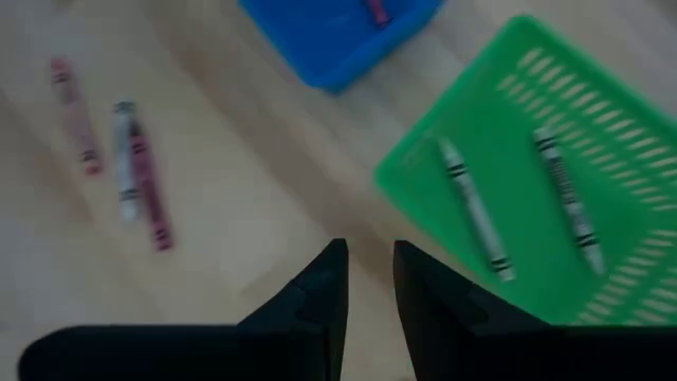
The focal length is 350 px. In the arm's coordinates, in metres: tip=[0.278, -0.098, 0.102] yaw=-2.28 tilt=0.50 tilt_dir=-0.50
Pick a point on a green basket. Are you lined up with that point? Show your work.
Green basket: at (551, 191)
Going straight down, the gripper lands at: (377, 245)
Gap right in the picture ~ 0.106 m
Gap up in the picture ~ 0.033 m
Picture right, in the arm's axes = (cos(yaw), sin(yaw)) = (cos(-2.28), sin(-2.28)) = (-0.651, -0.759)
Picture up, in the arm's axes = (-sin(yaw), cos(yaw)) = (0.759, -0.651)
Move = gap right * picture right + gap up * picture up = 0.106 * (-0.651, -0.759) + 0.033 * (0.759, -0.651) = (-0.044, -0.102) m
New position = tip + move = (0.278, -0.098) + (-0.044, -0.102) = (0.234, -0.200) m
Distance to move = sqrt((-0.044)**2 + (-0.102)**2) = 0.111 m
Lined up (within 0.02 m)? 0.111 >= 0.02, so no
